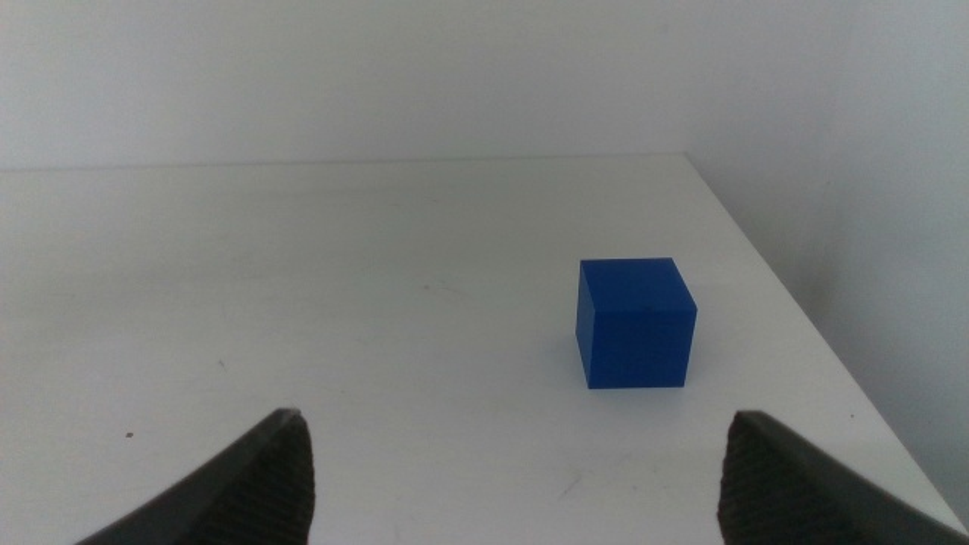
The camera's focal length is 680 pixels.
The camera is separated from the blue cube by 342 mm.
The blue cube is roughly 62 mm across.
